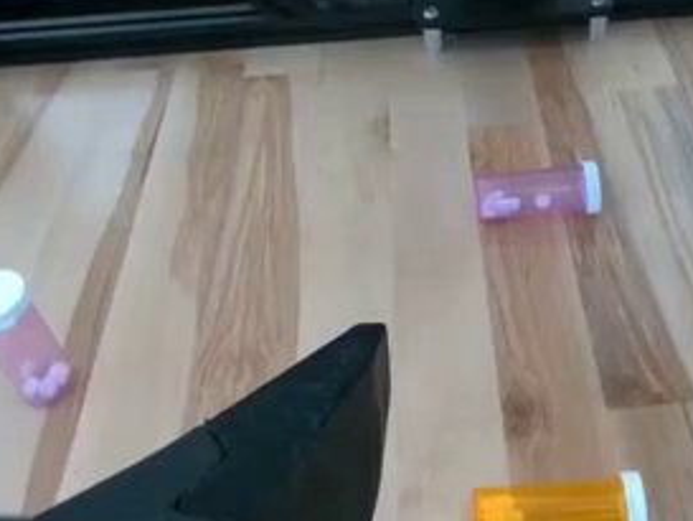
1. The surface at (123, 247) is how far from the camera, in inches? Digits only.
17.2
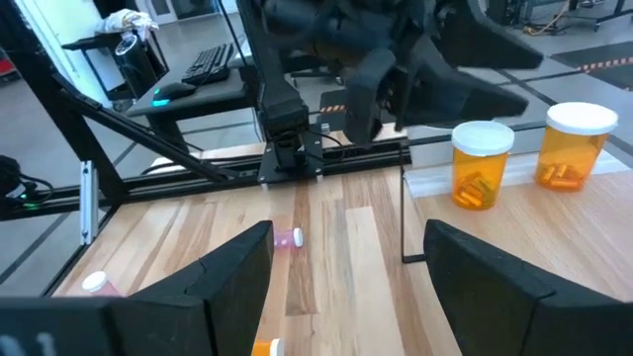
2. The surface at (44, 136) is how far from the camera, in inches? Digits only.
121.5
